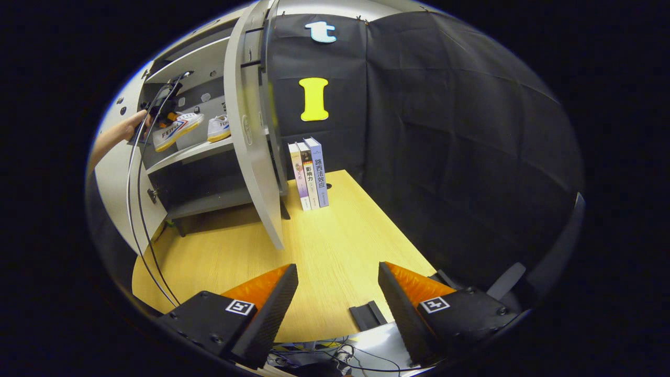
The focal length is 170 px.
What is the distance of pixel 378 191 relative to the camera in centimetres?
109.9

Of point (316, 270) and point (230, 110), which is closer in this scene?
point (230, 110)

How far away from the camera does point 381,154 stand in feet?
3.15

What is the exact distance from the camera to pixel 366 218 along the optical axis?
526 mm

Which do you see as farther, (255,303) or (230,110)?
(230,110)

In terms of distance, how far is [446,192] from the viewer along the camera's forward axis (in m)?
0.66

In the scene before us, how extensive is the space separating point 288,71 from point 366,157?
2.603ft

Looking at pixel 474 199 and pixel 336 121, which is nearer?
pixel 474 199

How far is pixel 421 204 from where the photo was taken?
2.670 feet

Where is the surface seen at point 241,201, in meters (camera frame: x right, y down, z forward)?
(-0.279, 0.032, 0.442)

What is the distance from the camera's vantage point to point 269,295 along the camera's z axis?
0.275 feet

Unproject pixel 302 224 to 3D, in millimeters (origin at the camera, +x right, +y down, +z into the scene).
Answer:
(-104, 117, 524)

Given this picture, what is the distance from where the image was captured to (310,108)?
29.85 inches

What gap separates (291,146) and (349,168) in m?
0.57

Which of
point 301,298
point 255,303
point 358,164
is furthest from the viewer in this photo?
point 358,164

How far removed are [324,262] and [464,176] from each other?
0.66 m

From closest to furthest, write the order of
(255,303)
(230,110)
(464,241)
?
(255,303) → (230,110) → (464,241)

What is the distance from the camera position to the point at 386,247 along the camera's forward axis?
1.327 feet

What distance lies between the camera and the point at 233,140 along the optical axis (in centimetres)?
16.4

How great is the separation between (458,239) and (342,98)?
1.06 meters

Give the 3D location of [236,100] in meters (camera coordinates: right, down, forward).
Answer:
(-0.113, -0.121, 0.138)

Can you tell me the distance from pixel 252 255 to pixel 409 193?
82.7 cm

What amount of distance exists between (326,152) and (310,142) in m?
0.40
